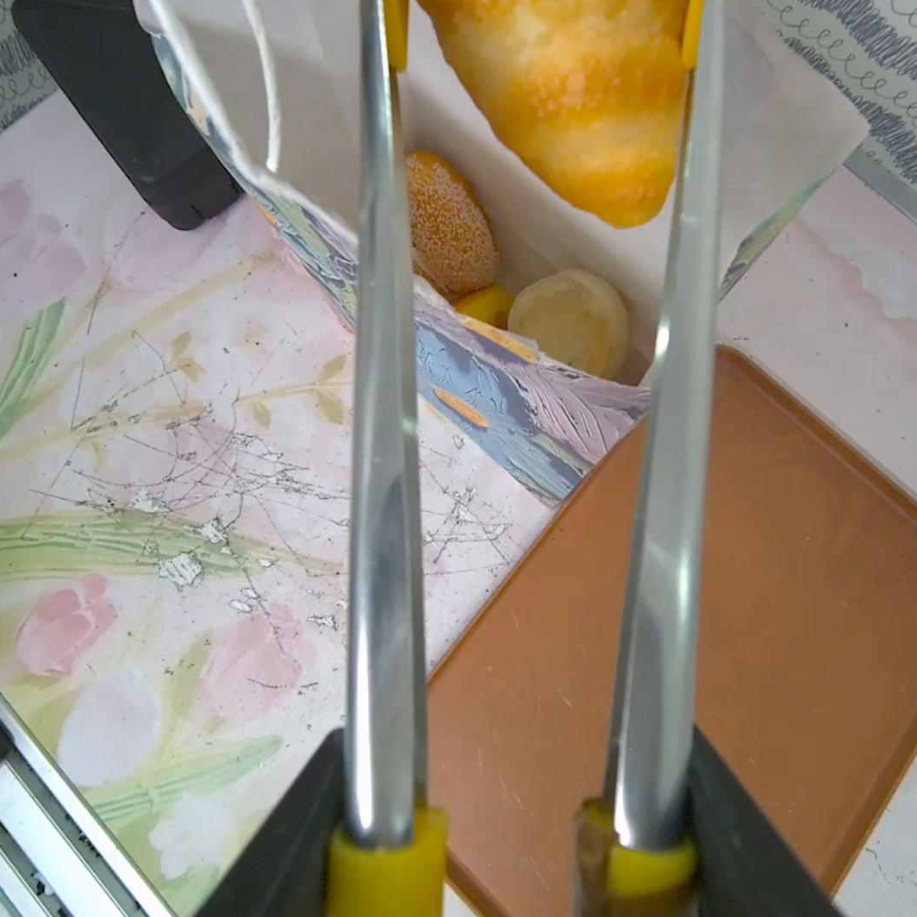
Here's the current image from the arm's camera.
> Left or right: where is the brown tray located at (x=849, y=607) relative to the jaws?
Horizontally, the brown tray located at (x=849, y=607) is offset from the gripper to the right.
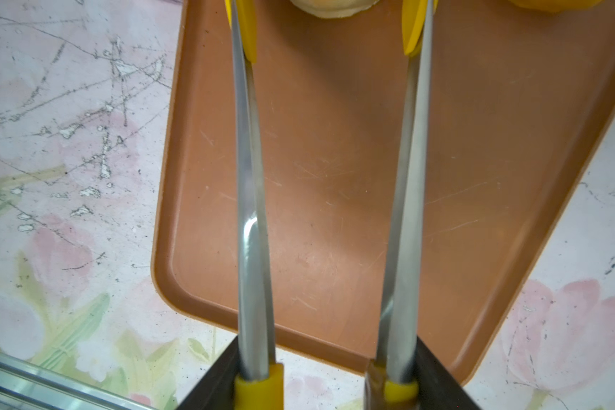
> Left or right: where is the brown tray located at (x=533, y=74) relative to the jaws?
Horizontally, the brown tray located at (x=533, y=74) is offset from the gripper to the right.
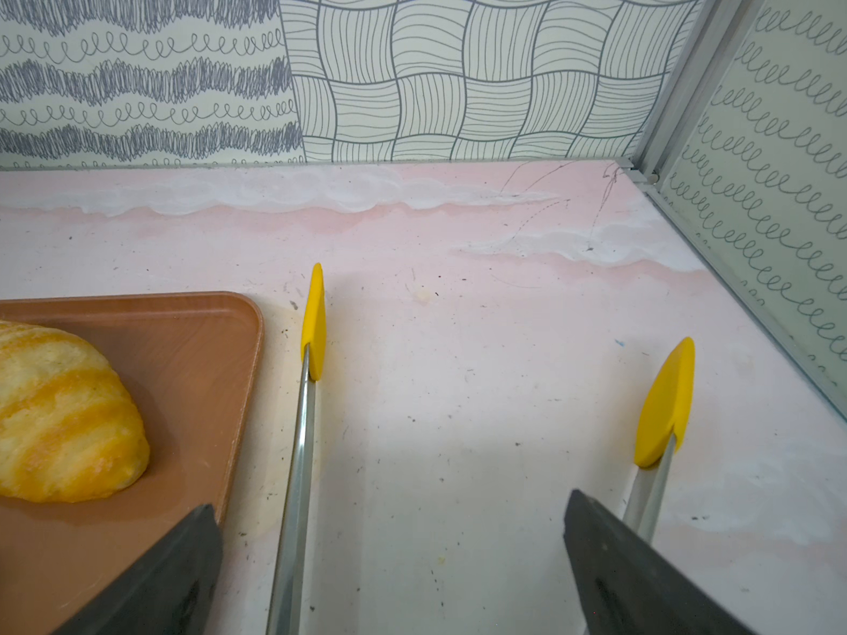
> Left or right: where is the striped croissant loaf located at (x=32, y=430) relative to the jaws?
Horizontally, the striped croissant loaf located at (x=32, y=430) is offset from the gripper to the left.
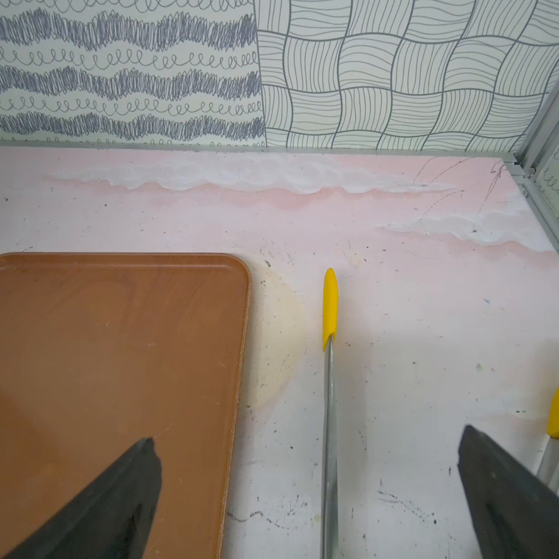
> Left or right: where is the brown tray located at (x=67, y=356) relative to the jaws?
Horizontally, the brown tray located at (x=67, y=356) is offset from the gripper to the left.
